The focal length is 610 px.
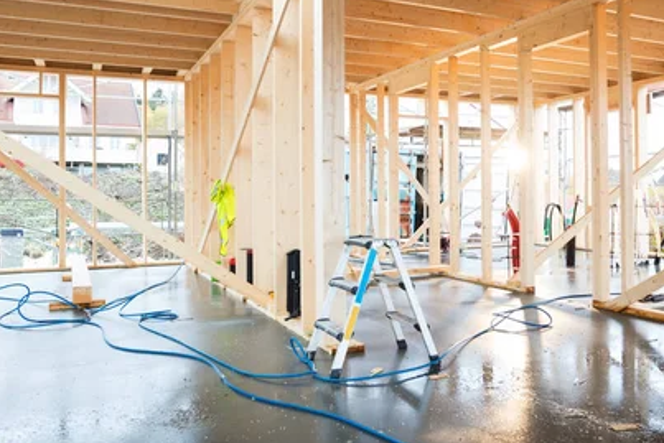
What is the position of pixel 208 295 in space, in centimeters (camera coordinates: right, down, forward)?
(-132, 79, 678)

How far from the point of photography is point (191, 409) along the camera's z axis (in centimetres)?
318

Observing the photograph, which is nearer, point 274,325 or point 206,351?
point 206,351

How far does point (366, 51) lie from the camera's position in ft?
25.9

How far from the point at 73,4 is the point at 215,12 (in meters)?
1.48

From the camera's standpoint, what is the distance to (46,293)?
6768 millimetres

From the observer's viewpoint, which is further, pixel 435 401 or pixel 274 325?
pixel 274 325

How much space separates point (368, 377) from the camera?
358 centimetres

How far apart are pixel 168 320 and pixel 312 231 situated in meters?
1.77

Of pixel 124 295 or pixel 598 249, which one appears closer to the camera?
pixel 598 249

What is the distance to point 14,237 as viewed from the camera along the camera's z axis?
33.0ft

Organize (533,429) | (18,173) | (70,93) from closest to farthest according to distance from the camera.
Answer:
(533,429) < (18,173) < (70,93)

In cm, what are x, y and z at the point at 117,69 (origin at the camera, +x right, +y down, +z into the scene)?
(-328, -236, 965)

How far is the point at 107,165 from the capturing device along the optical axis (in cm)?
1744

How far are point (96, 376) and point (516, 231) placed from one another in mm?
6142

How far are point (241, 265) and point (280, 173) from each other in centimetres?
166

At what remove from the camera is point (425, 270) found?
8083 mm

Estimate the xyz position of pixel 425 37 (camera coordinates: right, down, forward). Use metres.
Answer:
(1.17, -2.30, 7.37)

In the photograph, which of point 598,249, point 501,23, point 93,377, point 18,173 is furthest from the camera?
point 18,173

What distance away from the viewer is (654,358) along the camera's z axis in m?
3.80

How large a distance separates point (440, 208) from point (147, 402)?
558cm

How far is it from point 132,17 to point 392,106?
3.89 metres

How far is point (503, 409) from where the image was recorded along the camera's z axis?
300cm
